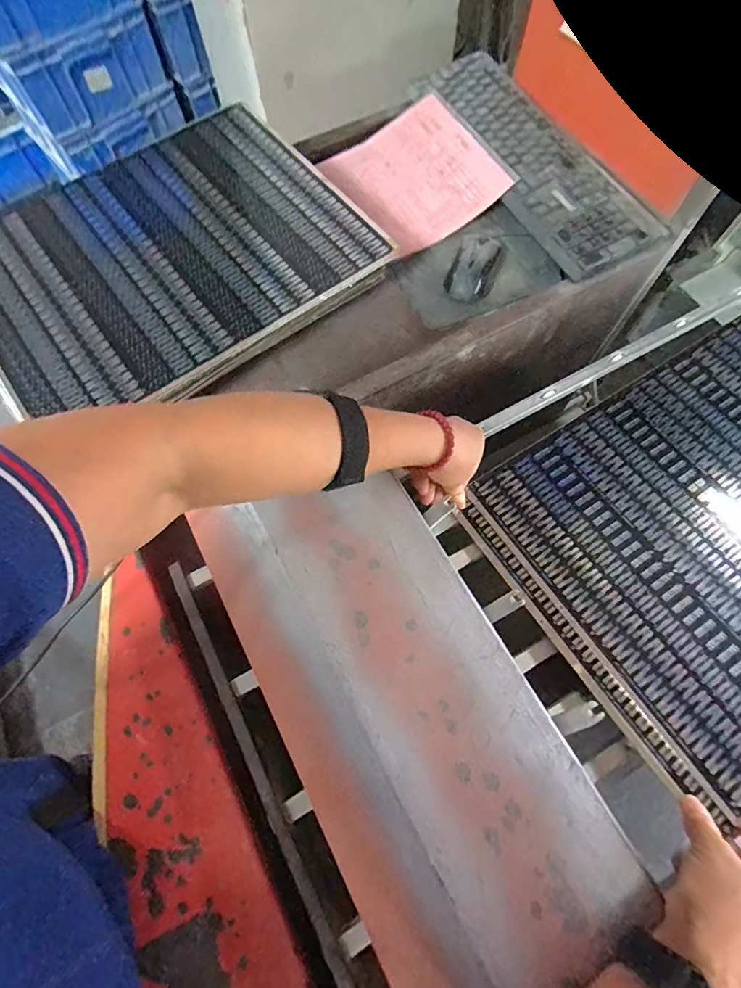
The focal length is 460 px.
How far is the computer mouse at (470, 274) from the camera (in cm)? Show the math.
Edge pixels: (490, 236), (460, 303)
Real size ≈ 9.3 cm
Size in the image = √((490 - 460)² + (303 - 236)²) = 73 px
Distance = focal length × real size / size in the image = 460 × 9.3 / 73 = 58.6 cm
